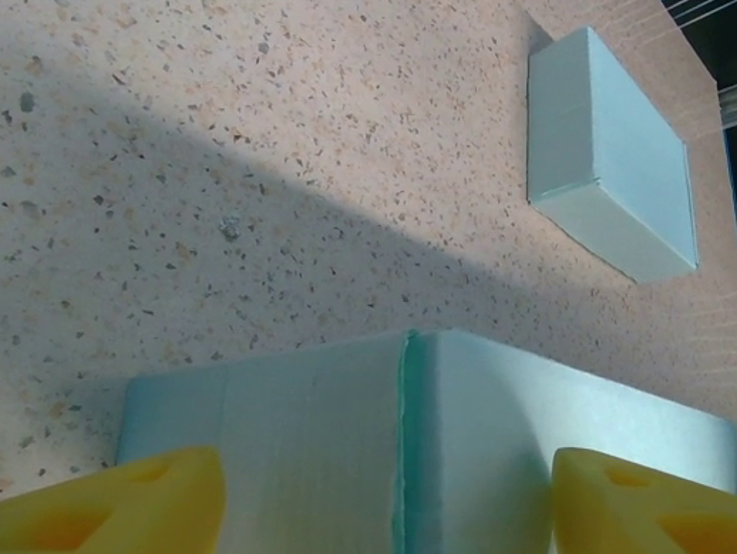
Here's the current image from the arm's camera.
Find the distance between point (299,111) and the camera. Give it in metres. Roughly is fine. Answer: 0.21 metres
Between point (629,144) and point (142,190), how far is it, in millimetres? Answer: 280 millimetres
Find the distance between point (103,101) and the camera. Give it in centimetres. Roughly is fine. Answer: 16 centimetres
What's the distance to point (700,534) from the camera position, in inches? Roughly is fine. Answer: 3 inches
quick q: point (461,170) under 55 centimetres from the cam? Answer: yes
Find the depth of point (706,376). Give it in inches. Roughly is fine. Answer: 19 inches
